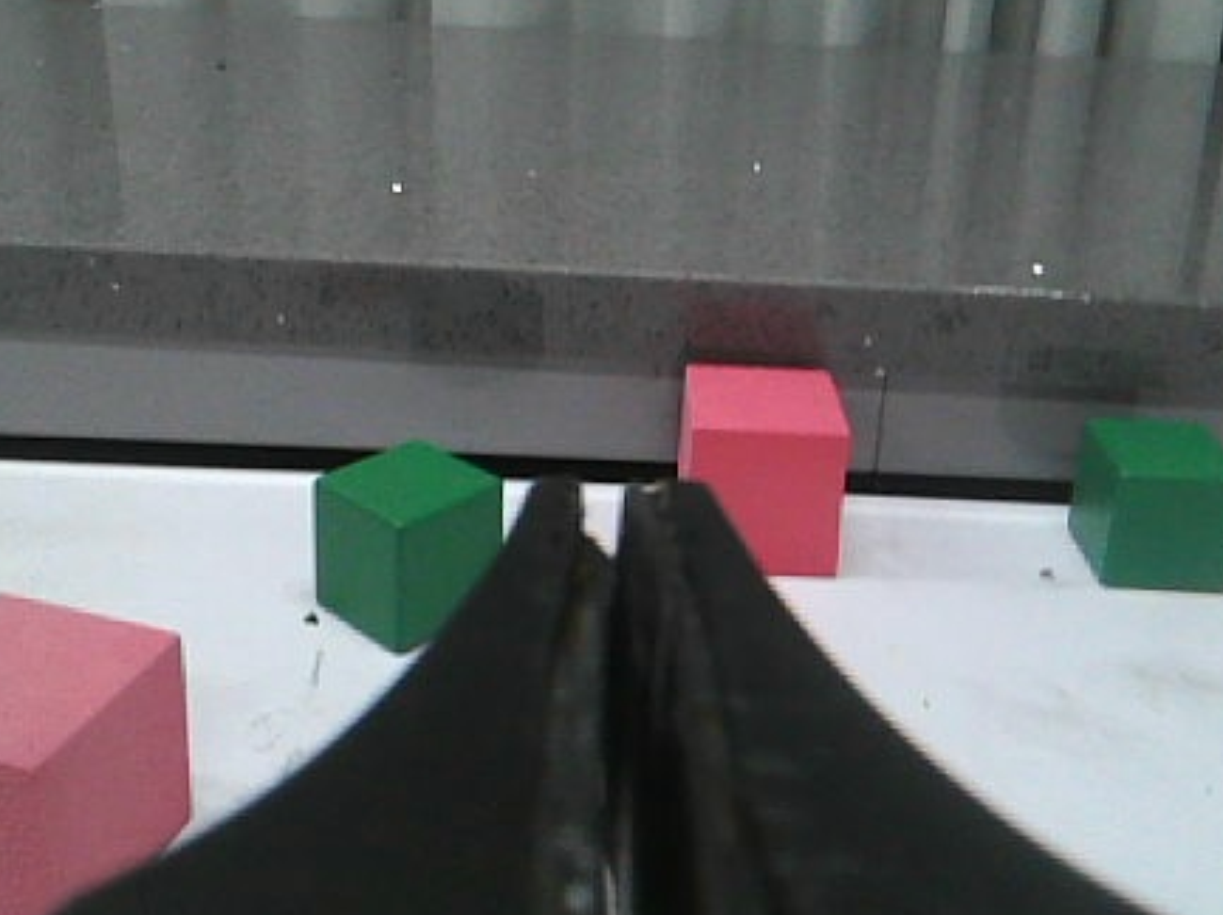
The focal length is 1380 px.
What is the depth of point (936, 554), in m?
0.553
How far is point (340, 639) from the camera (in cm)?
47.8
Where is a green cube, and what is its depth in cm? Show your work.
Position in the image: (402, 518)
Opposite edges: (342, 615), (448, 456)
Size in the image = sqrt((448 - 342)^2 + (615 - 456)^2) = 191 px
Physical size: about 6.5 cm
Depth = focal length * physical size / size in the image = 1380 * 6.5 / 191 = 47.0 cm
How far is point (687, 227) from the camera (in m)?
0.633
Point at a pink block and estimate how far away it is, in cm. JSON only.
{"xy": [15, 758], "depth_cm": 32.3}
